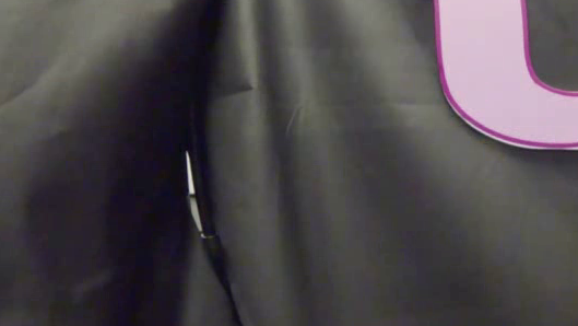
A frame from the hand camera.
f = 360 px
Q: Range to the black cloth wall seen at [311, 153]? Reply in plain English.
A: The black cloth wall seen at [311, 153] has a depth from the camera of 35.2 centimeters.
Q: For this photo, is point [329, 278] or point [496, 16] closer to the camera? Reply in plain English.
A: Between point [329, 278] and point [496, 16], the one more in the foreground is point [496, 16].
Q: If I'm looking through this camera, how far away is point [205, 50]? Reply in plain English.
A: Looking through the camera, point [205, 50] is about 37.4 centimeters away.
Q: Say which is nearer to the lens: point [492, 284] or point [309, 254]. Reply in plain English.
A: Of the two, point [492, 284] and point [309, 254], the one nearest the camera is point [492, 284].
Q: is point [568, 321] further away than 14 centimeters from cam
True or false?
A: true
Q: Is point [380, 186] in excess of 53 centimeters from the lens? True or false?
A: false
